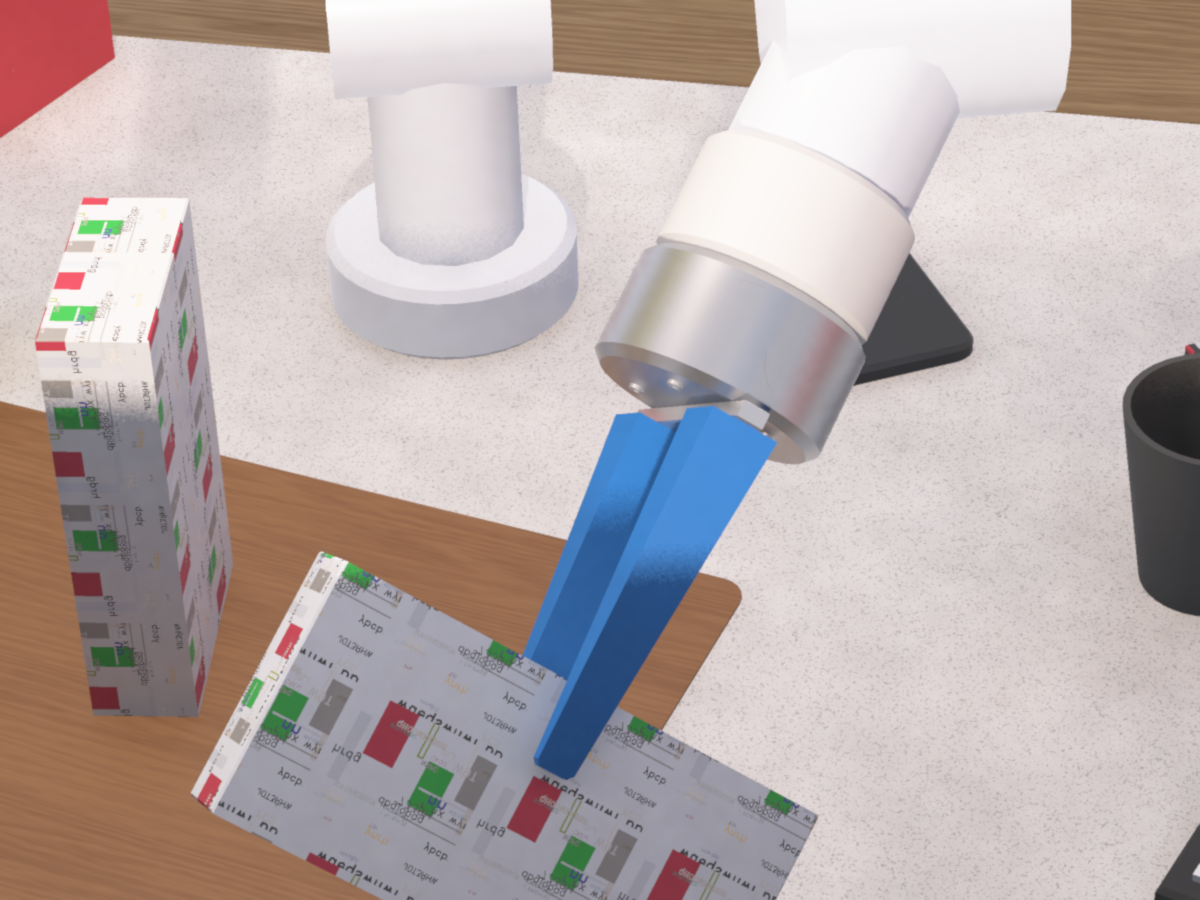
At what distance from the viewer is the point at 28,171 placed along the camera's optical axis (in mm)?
1582

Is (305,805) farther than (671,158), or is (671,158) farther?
(671,158)

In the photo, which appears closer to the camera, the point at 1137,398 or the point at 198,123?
the point at 1137,398

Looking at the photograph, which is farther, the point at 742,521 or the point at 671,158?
the point at 671,158

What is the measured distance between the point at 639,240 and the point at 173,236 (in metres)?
0.34

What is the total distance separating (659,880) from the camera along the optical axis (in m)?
1.05

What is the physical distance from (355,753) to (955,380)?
483 millimetres

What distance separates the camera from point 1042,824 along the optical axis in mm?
1214

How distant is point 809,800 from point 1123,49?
235.8 centimetres

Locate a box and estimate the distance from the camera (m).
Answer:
(451, 777), 1.025 m

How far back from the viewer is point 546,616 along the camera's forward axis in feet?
3.54

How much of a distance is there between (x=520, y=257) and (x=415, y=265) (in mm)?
44

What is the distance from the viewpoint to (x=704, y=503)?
103.0 cm

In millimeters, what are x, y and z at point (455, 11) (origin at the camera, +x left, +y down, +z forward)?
(57, -174, 1365)

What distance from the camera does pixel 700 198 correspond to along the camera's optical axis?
3.481 feet

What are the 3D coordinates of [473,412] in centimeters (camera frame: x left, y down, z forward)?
(5.2, -1.5, 142.1)

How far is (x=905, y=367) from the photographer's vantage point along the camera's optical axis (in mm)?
1429

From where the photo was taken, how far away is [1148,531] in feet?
4.23
